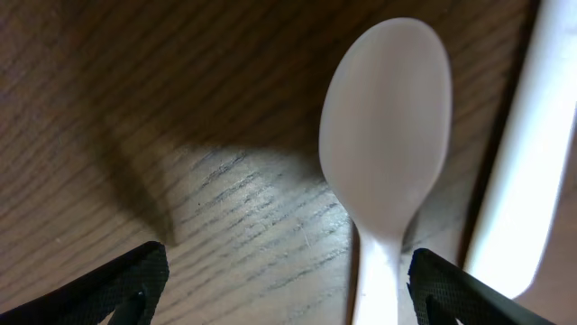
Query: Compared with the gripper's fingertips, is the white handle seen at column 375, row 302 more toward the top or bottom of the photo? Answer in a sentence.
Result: The white handle seen at column 375, row 302 is closer to the bottom edge than the gripper's fingertips.
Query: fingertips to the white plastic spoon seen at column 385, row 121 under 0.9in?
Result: No.
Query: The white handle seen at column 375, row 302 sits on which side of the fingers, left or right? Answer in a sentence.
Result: To bring the tool in line with the white handle seen at column 375, row 302, nudge it right.
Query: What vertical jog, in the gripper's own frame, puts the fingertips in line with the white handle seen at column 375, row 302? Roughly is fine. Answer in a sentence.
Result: Measured in the wrist cam image, the white handle seen at column 375, row 302's vertical distance from the end effector's aim line is 1in down.
